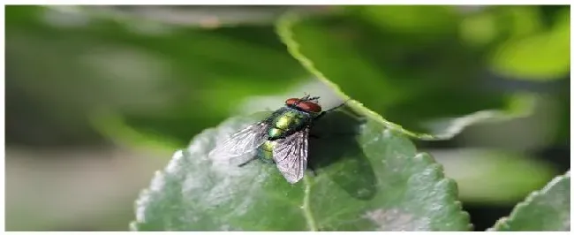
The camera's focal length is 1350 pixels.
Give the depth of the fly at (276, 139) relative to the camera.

13.2 cm

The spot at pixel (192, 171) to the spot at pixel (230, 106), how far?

1.0 cm

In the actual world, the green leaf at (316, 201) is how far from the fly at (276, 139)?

0.7 cm

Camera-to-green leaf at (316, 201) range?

13.1 cm

